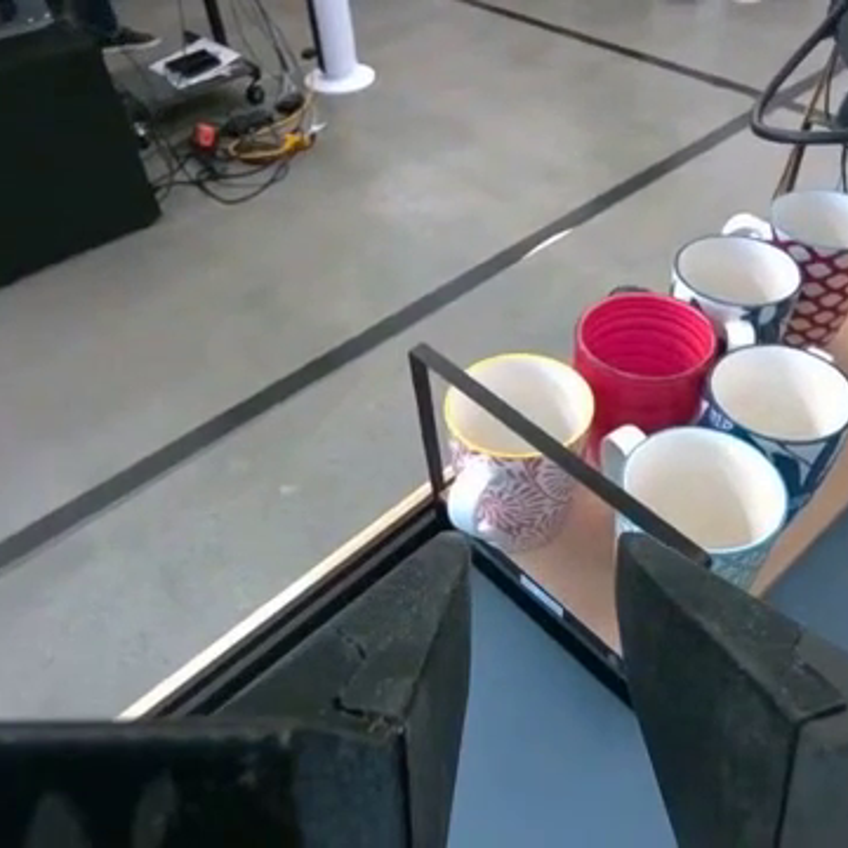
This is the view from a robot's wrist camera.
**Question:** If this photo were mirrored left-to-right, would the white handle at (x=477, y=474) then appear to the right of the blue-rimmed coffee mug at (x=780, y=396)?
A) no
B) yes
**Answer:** B

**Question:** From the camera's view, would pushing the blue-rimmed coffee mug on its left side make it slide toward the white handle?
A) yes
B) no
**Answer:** B

